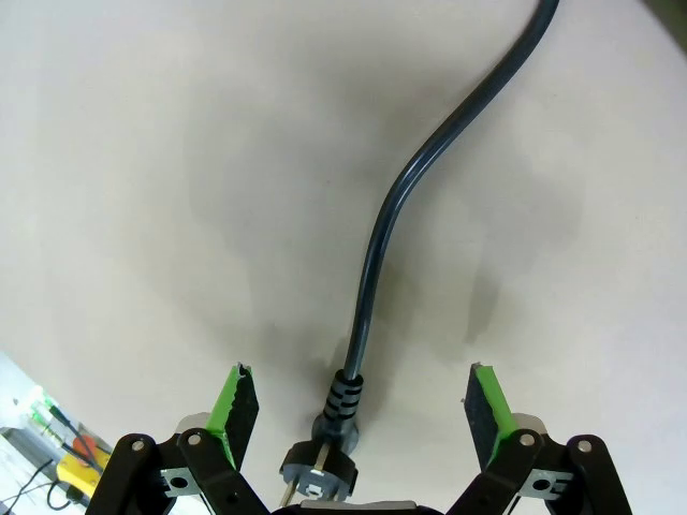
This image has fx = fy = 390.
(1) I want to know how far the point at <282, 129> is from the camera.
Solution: It's about 0.135 m away.
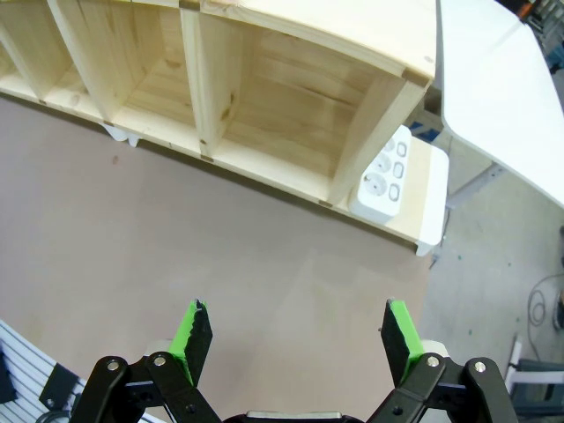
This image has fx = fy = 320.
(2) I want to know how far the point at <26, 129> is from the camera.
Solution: It's about 0.496 m away.
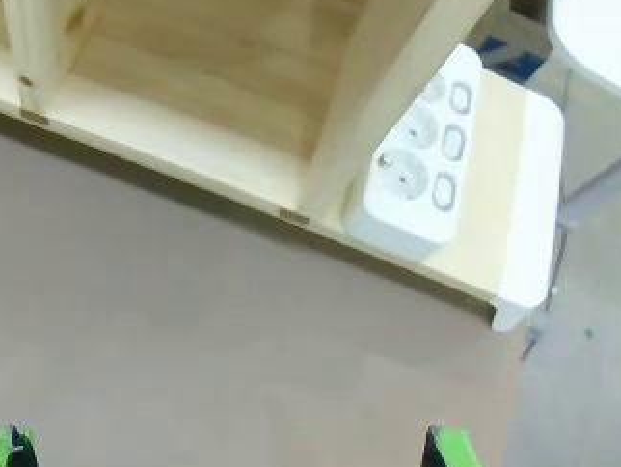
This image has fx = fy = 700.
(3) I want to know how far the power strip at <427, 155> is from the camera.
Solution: It's about 0.484 m away.
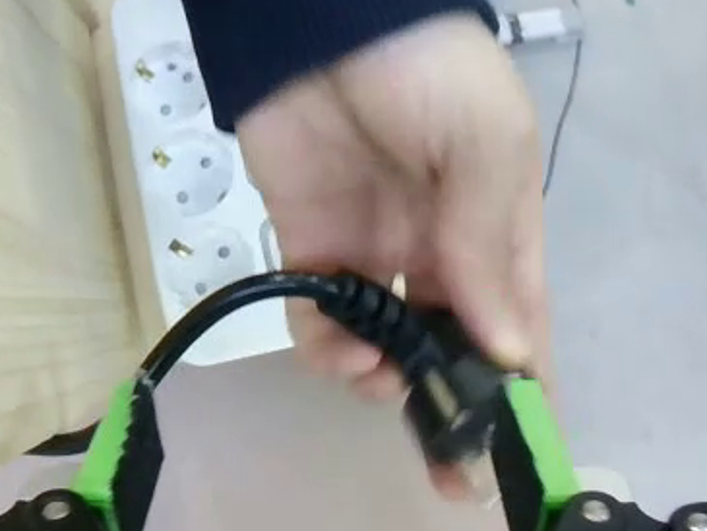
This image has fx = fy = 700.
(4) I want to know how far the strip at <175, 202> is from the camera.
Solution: It's about 0.290 m away.
